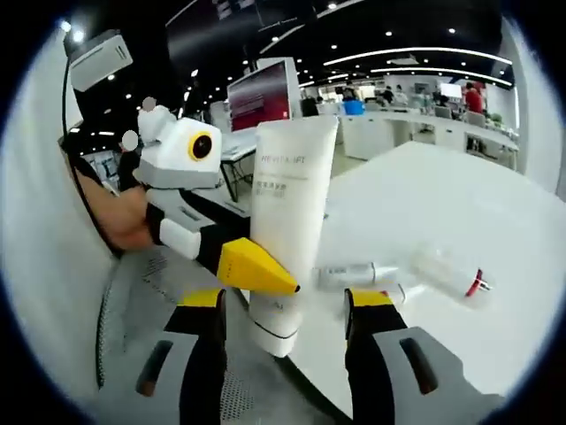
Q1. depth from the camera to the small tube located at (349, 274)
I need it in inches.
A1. Roughly 9.6 in.

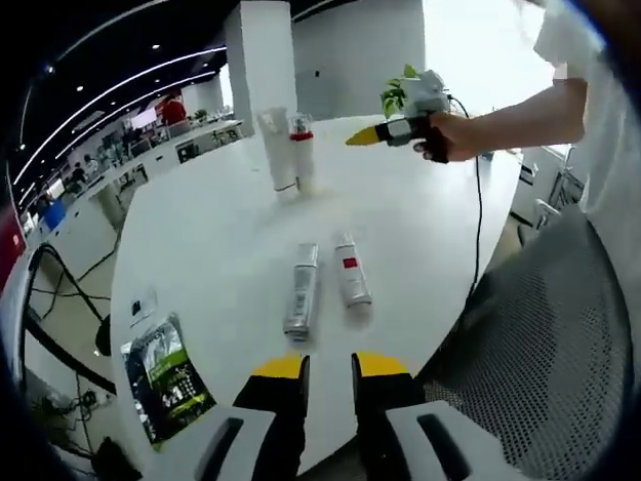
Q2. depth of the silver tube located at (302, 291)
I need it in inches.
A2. Roughly 8.6 in.

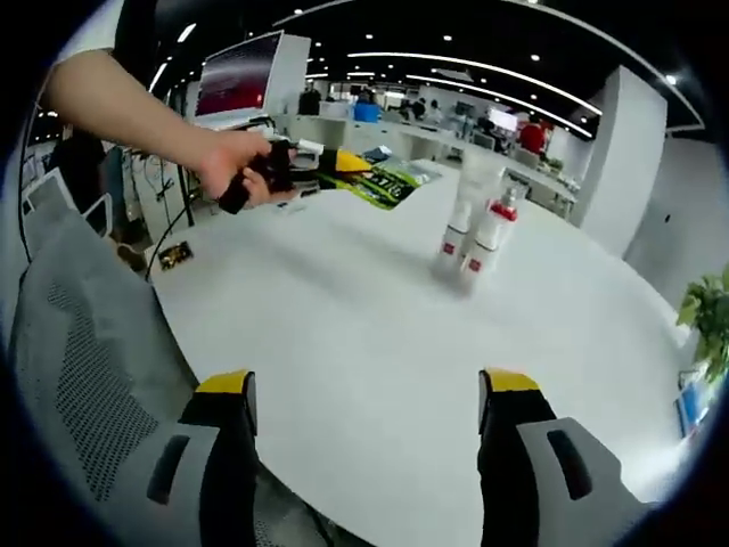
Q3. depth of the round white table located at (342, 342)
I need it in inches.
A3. Roughly 9.8 in.

